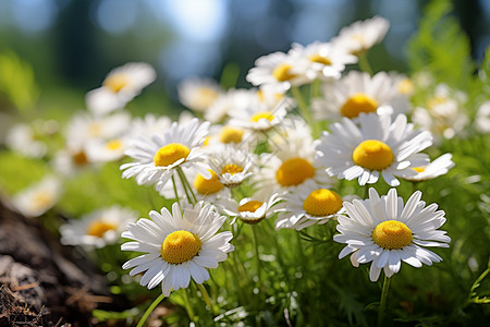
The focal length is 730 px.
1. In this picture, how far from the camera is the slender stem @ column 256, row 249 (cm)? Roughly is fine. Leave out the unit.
27
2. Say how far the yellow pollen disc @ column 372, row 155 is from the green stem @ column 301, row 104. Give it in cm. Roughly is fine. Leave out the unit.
6
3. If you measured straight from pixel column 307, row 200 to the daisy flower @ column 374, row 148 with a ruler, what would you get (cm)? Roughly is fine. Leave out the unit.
3
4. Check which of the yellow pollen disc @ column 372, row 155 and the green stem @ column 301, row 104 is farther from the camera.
green stem
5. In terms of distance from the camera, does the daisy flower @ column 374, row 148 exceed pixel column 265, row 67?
no
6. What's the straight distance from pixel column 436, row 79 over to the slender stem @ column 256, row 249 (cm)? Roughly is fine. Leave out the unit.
17
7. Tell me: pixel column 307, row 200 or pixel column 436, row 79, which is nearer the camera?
pixel column 307, row 200
